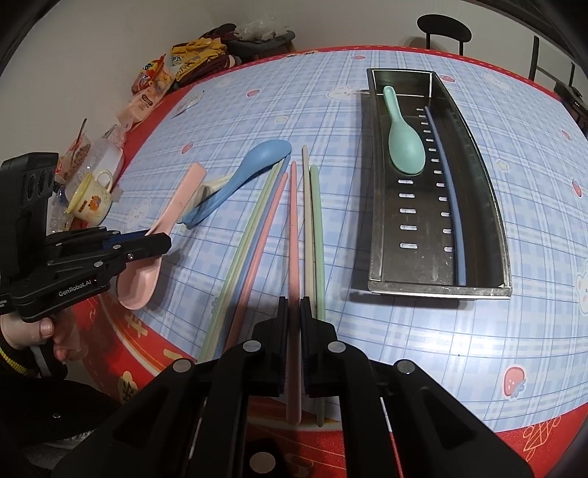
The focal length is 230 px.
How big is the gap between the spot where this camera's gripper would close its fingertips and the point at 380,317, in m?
0.07

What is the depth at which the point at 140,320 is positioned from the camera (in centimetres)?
21.4

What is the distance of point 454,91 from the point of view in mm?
215

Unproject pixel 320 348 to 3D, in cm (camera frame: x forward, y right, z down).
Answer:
(8.1, 1.1, 4.0)

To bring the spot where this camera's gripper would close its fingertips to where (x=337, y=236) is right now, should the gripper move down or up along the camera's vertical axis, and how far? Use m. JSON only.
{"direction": "up", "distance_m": 0.043}

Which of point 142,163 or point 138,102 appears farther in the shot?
point 138,102

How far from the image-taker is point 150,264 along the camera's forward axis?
0.17 meters

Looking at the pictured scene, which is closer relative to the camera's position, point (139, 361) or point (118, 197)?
point (139, 361)

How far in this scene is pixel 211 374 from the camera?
6.9 cm

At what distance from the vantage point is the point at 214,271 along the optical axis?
0.21m

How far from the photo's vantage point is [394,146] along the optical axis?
187 millimetres

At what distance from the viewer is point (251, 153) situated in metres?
0.23

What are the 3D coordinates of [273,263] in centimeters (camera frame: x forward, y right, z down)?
(19.1, -1.6, 1.6)

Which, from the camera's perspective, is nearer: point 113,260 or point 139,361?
point 113,260

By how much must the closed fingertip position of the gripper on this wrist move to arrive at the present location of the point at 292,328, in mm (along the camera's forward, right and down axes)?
(-8, -1, 10)

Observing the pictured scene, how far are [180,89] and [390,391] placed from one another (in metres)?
0.90

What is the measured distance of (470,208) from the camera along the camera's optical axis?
147mm

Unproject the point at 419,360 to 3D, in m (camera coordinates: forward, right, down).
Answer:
(0.124, 0.088, 0.080)

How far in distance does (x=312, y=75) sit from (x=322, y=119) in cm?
16.4

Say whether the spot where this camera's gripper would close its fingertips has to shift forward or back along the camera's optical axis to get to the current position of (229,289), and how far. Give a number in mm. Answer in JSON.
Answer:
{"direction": "forward", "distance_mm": 60}

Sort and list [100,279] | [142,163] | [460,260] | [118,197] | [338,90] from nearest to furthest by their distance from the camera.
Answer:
[100,279]
[460,260]
[338,90]
[118,197]
[142,163]

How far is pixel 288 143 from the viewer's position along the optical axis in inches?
9.46

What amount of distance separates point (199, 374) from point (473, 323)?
0.17 meters

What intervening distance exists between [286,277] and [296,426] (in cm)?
12.1

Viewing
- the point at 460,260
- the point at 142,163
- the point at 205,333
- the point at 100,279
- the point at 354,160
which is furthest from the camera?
the point at 142,163

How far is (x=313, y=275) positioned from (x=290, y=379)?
8.1 cm

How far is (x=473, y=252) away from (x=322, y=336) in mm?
141
